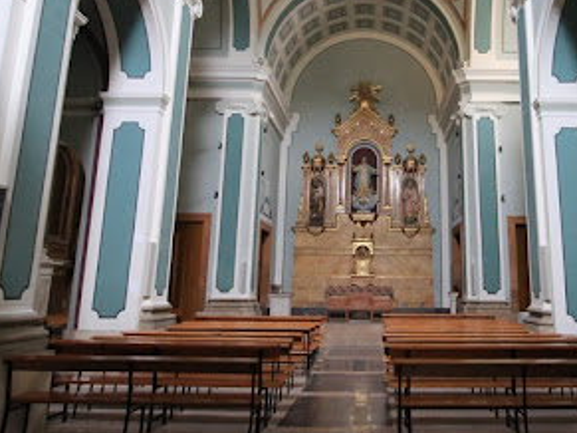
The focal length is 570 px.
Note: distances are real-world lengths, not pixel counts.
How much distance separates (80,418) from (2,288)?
1.23 meters

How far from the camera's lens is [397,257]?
575 inches

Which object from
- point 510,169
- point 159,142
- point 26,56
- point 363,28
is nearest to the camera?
point 26,56

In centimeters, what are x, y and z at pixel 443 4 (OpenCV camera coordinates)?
(332, -452, 1152)

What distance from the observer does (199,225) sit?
35.7ft

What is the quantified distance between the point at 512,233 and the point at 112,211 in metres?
6.96

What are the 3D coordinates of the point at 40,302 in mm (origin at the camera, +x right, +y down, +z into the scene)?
(-2377, 809, 6080)

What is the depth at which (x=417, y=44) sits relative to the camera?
1437cm

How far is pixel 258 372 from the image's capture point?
3.56 m

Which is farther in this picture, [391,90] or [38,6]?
[391,90]

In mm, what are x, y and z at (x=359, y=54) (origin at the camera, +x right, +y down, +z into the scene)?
(2052, -4563, 15552)

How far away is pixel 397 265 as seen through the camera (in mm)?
14586

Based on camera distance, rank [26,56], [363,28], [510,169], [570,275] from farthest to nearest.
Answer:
[363,28] → [510,169] → [570,275] → [26,56]

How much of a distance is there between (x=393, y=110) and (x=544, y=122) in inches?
399

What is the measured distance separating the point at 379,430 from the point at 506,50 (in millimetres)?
9128

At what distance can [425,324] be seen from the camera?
6.48 meters

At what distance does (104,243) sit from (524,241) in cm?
719

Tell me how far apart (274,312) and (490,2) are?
27.7 ft

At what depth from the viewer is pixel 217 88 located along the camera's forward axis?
11333 millimetres

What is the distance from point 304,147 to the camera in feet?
51.2

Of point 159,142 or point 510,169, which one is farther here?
point 510,169

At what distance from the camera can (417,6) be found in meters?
12.5
